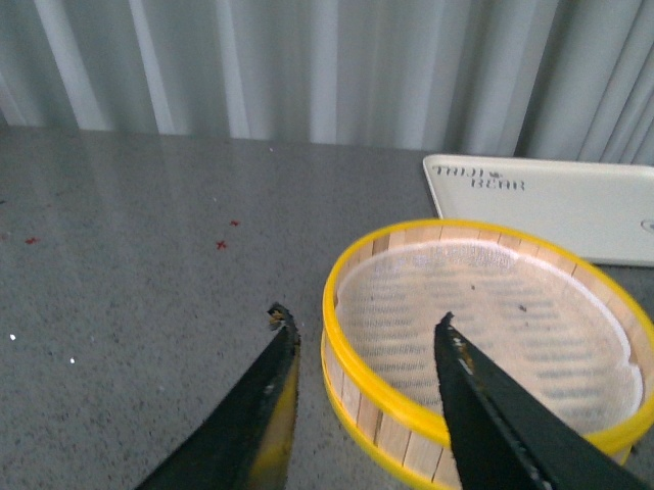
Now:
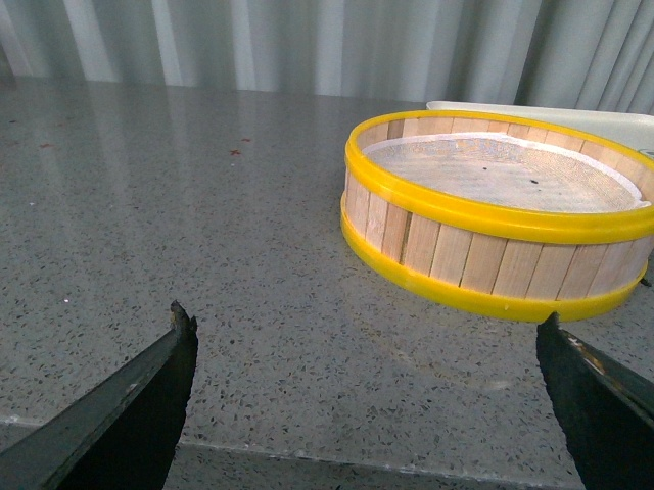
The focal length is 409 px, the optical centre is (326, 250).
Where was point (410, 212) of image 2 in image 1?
[381, 410]
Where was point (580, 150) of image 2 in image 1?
[572, 273]
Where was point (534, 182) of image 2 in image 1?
[523, 309]
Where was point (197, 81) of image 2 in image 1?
[190, 128]
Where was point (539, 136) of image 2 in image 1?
[530, 250]
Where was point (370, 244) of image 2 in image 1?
[346, 412]
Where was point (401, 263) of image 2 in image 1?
[375, 444]
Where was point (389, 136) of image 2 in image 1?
[375, 251]
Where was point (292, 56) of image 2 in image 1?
[286, 105]
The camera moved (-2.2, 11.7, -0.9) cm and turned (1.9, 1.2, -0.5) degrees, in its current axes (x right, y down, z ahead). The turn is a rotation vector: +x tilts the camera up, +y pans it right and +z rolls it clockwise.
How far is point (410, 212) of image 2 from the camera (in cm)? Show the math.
In image 1: (381, 410)
Lens distortion: small
Without the rotation = (381, 410) rotated by (-1.9, -1.2, 0.5) degrees = (372, 426)
Parallax in y = 426 - 212 = 214 px
Pixels from centre = 426 - 250 = 176 px
Depth = (focal length * move down - pixels from centre * move ahead) / parallax = (409 * 11.7 - 176 * (-0.9)) / 214 = (4785.3 - (-158.4)) / 214 = 4943.7 / 214 = 23.1 cm
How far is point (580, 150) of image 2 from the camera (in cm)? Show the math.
In image 1: (572, 273)
Lens distortion: small
Without the rotation = (572, 273) rotated by (-1.9, -1.2, 0.5) degrees = (561, 288)
Parallax in y = 288 - 150 = 138 px
Pixels from centre = 288 - 250 = 38 px
Depth = (focal length * move down - pixels from centre * move ahead) / parallax = (409 * 11.7 - 38 * (-0.9)) / 138 = (4785.3 - (-34.2)) / 138 = 4819.5 / 138 = 34.9 cm
